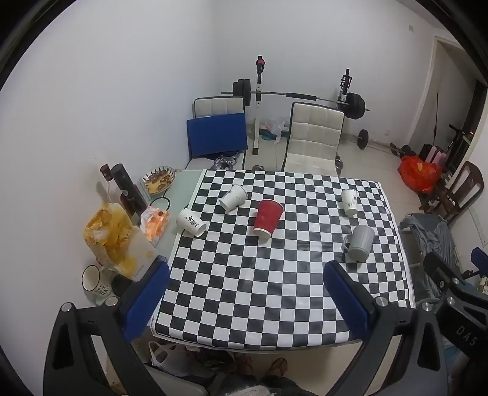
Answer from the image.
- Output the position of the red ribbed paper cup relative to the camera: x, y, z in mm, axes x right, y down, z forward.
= (83, 14, 606)
